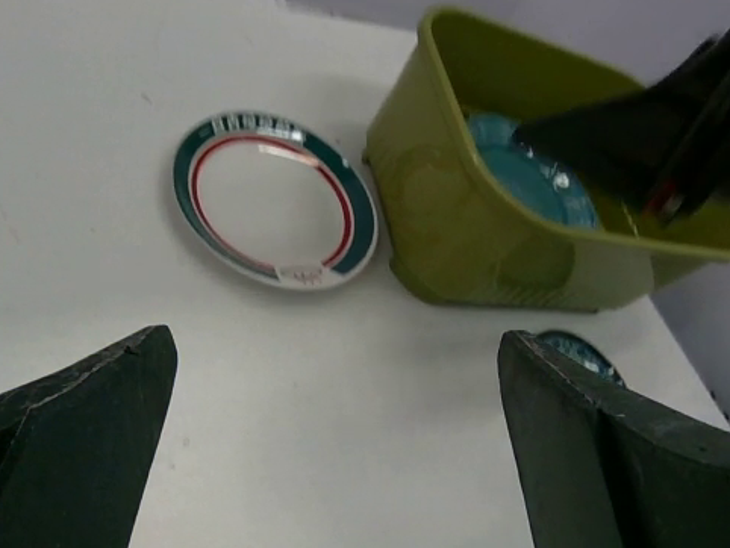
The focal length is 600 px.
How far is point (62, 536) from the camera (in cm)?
9.5
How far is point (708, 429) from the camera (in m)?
0.09
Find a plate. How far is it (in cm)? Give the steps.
Position in the image: (270, 197)
Edge pixels: (180, 145), (368, 258)
Apparent size = sqrt((368 - 180)^2 + (258 - 145)^2) = 219 px
Real size ≈ 19.7 cm
Distance = focal length * real size / apparent size = 600 * 19.7 / 219 = 54.0 cm
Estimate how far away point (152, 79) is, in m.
0.58
